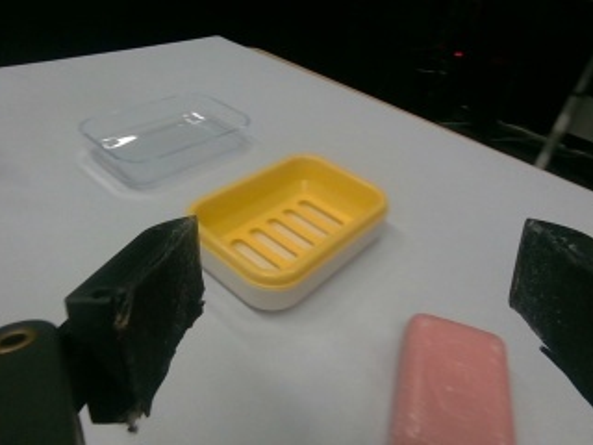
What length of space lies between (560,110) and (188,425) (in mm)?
1884

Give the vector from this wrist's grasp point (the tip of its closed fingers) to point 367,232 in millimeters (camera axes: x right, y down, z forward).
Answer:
(35, 1, 165)

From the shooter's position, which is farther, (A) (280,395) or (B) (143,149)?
(B) (143,149)

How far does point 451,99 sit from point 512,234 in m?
1.69

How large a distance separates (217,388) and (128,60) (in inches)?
20.26

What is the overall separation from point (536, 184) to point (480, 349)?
0.27 m

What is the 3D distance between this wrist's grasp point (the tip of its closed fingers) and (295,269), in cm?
11.8

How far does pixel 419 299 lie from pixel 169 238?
225 millimetres

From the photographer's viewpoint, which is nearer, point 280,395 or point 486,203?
point 280,395

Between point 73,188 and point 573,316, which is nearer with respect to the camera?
point 573,316

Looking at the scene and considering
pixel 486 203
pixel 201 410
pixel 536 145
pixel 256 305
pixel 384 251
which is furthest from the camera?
pixel 536 145

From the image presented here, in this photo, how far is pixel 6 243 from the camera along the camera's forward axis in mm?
278

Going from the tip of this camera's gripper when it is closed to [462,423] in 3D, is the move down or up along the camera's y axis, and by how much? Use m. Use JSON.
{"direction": "down", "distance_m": 0.082}

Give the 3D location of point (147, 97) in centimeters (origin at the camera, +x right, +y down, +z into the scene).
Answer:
(-17.4, -14.7, 47.9)

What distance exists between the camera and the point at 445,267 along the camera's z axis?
29.2 cm

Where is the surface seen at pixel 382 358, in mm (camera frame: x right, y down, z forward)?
(50, 78, 229)

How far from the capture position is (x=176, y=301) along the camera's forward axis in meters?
0.08

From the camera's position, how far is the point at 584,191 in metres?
0.40

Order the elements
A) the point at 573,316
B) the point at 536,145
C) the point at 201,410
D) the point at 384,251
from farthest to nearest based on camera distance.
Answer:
the point at 536,145
the point at 384,251
the point at 201,410
the point at 573,316

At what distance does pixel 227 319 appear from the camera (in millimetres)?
243

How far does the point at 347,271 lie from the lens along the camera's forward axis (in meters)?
0.28

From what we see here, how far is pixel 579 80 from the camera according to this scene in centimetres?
150.0

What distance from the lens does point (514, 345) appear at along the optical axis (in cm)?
24.3

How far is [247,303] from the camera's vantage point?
9.99 inches

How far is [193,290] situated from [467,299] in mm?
235

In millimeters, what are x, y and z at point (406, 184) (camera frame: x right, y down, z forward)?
(105, -36, 378)

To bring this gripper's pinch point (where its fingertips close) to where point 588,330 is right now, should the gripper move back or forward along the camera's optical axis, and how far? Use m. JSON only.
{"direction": "back", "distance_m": 0.043}
